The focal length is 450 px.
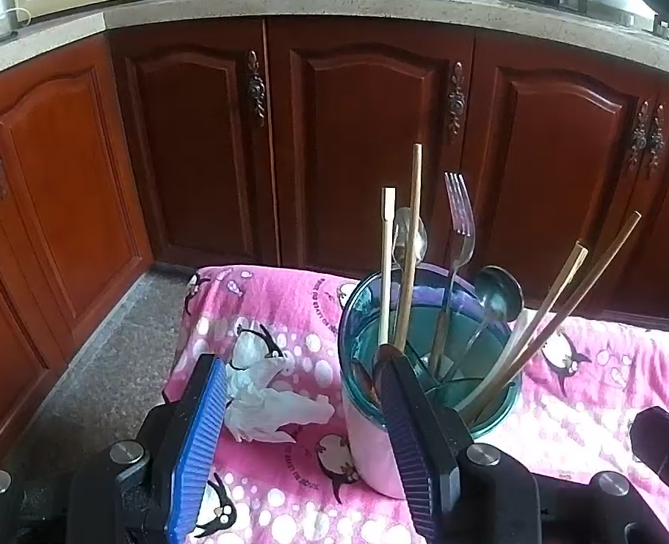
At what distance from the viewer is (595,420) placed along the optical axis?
1.150 feet

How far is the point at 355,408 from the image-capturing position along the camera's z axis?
0.878ft

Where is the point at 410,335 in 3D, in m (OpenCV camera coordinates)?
(0.055, 0.046, 0.322)

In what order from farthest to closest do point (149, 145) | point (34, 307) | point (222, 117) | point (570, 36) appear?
1. point (149, 145)
2. point (222, 117)
3. point (34, 307)
4. point (570, 36)

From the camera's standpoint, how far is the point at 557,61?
0.714 meters

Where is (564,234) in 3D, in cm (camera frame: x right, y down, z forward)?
(52.5, -8.2, 93.6)

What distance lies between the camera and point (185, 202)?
1.099 meters

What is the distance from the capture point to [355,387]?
0.839 feet

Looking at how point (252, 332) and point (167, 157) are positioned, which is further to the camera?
point (167, 157)

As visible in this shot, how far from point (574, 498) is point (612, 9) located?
1509 mm

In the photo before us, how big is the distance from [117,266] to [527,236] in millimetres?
1016

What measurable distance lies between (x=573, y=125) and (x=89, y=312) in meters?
1.173

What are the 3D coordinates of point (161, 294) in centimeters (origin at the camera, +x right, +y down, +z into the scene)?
(-49.4, 6.7, 123.5)

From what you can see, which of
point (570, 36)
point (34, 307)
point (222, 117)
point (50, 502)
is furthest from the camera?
point (222, 117)

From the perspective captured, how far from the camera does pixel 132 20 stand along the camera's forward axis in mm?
810

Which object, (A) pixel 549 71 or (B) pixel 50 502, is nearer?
(B) pixel 50 502

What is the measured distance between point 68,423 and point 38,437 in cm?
8.1

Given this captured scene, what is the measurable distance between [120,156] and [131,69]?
0.725 ft

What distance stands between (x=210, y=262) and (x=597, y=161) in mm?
995

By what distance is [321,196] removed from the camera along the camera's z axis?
3.339ft

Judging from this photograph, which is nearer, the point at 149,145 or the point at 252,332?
the point at 252,332

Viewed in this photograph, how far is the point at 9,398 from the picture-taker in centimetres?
74.2

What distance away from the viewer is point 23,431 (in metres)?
0.787
